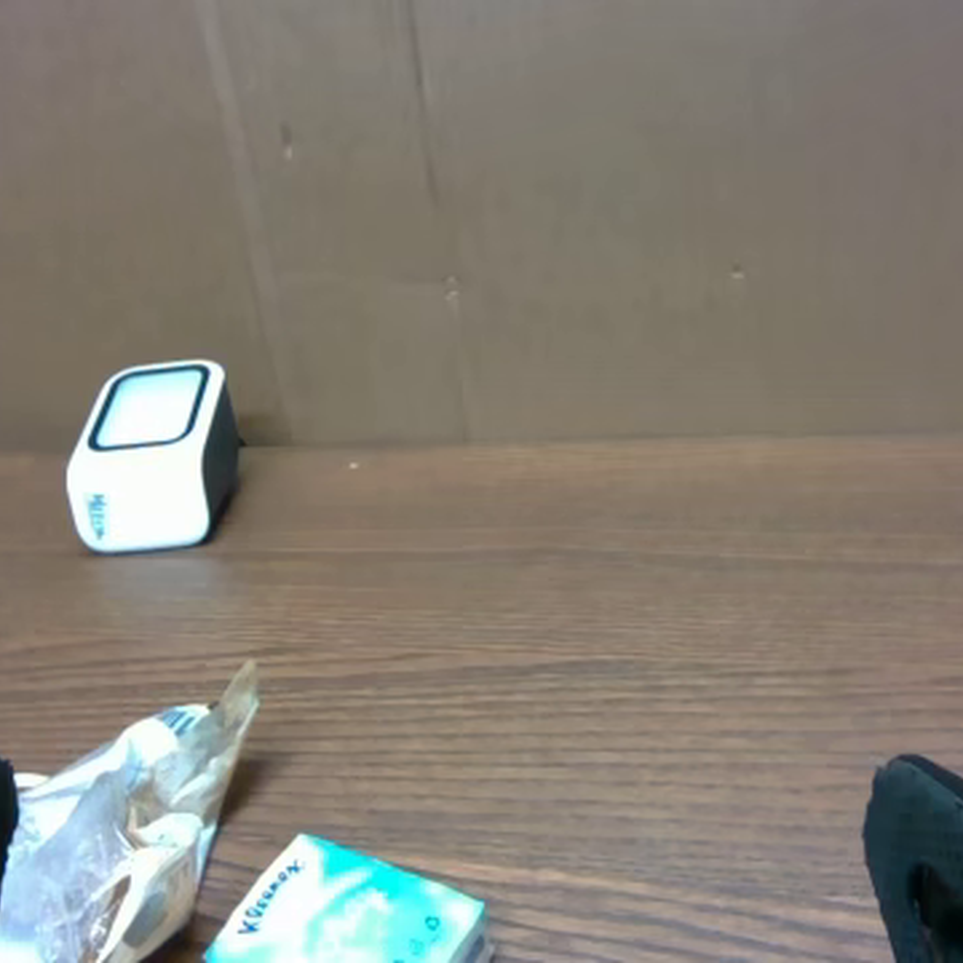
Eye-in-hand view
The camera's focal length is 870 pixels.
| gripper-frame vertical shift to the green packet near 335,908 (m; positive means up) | -0.16 |
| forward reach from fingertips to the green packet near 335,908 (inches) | 4 |
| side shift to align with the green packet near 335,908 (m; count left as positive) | +0.04 |
